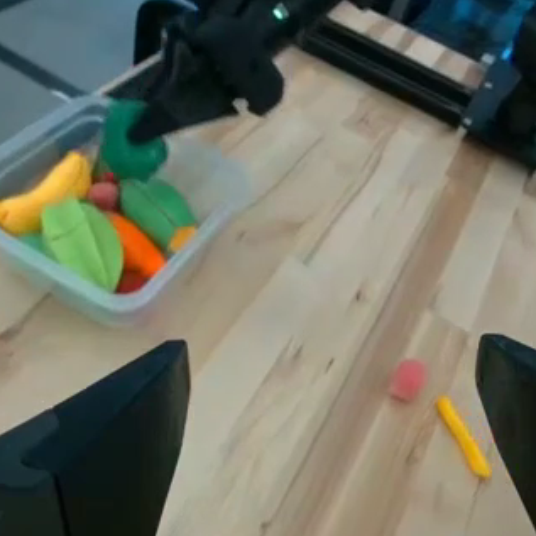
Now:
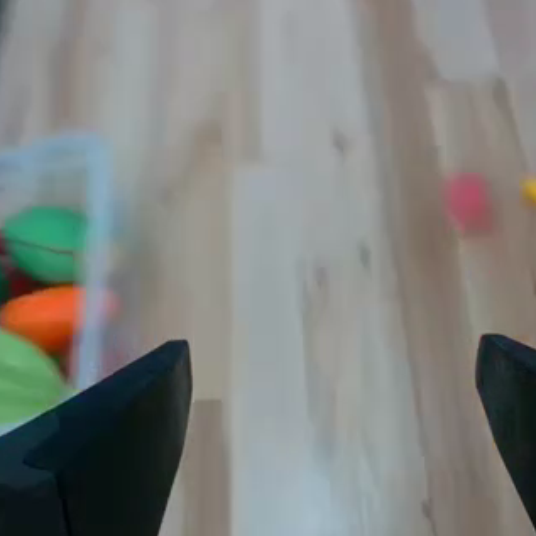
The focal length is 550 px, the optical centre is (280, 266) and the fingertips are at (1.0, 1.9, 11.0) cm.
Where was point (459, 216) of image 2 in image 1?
[397, 384]
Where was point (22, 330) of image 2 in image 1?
[121, 239]
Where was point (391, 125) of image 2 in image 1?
[394, 309]
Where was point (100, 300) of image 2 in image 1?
[176, 267]
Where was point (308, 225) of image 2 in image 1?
[310, 322]
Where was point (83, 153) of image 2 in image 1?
[212, 167]
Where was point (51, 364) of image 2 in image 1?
[120, 273]
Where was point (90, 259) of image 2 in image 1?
[191, 241]
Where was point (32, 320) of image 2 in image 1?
[126, 240]
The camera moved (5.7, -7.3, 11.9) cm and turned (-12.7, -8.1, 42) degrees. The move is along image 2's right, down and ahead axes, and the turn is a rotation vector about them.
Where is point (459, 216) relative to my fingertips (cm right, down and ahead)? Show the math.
Same point in image 1: (397, 384)
Lens distortion: small
Without the rotation = (397, 384) rotated by (12.7, 8.1, -42) degrees = (482, 133)
Shift in y = 133 - 216 = -83 px
Pixels from centre = 133 - 266 = -133 px
Depth = (focal length × move down - pixels from centre × move ahead) / shift = (550 × (-7.3) - (-133) × 11.9) / (-83) = (-4015 - (-1582.7)) / (-83) = -2432.3 / (-83) = 29.3 cm
Right of the camera = (x - centre x) × depth / focal length = (459 - 280) × 29.3 / 550 = 9.5 cm
Down from the camera = (y - centre y) × depth / focal length = (216 - 266) × 29.3 / 550 = -2.7 cm
From the fingertips = (right, down, depth) - fingertips = (9.5, -2.7, 29.3) - (1.0, 1.9, 11.0) = (8.5, -4.6, 18.3) cm
Is that point where the fingertips would close? no
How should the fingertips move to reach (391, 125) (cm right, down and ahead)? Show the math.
Same point in image 1: (394, 309)
Lens distortion: small
Without the rotation = (394, 309) rotated by (12.7, 8.1, -42) degrees = (430, 74)
Shift in y = 74 - 125 = -51 px
Pixels from centre = 74 - 266 = -192 px
Depth = (focal length × move down - pixels from centre × move ahead) / shift = (550 × (-7.3) - (-192) × 11.9) / (-51) = (-4015 - (-2284.8)) / (-51) = -1730.2 / (-51) = 33.9 cm
Right of the camera = (x - centre x) × depth / focal length = (391 - 280) × 33.9 / 550 = 6.8 cm
Down from the camera = (y - centre y) × depth / focal length = (125 - 266) × 33.9 / 550 = -8.7 cm
From the fingertips = (right, down, depth) - fingertips = (6.8, -8.7, 33.9) - (1.0, 1.9, 11.0) = (5.8, -10.6, 22.9) cm
Is that point where the fingertips would close? no
